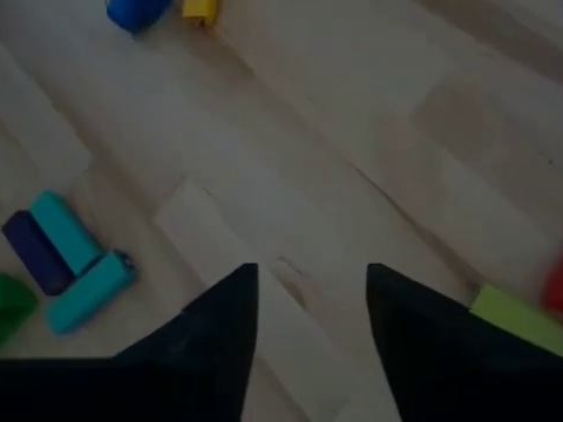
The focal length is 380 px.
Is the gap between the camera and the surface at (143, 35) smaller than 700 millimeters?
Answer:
yes
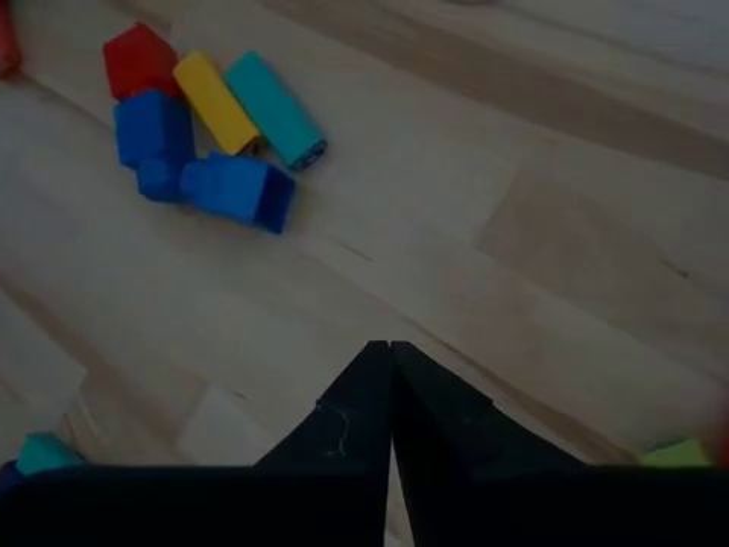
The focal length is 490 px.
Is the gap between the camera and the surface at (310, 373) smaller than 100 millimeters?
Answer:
no
